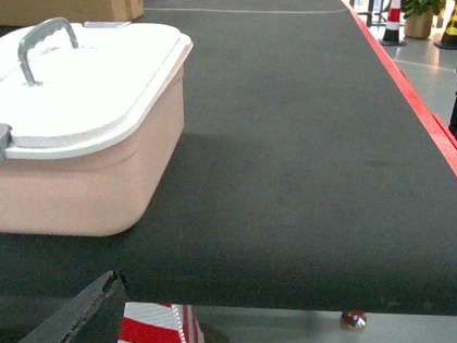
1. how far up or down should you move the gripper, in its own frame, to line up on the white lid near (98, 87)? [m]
Go 0.059 metres down.
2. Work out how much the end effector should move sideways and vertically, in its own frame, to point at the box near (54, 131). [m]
You'd move 0.177 metres left and 0.067 metres down.
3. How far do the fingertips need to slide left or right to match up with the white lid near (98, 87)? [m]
0.170 metres left, more or less.
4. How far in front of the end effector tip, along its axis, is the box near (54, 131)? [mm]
Around 244 millimetres forward.
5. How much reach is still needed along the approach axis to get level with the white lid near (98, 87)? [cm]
33.0 centimetres from the fingertips.
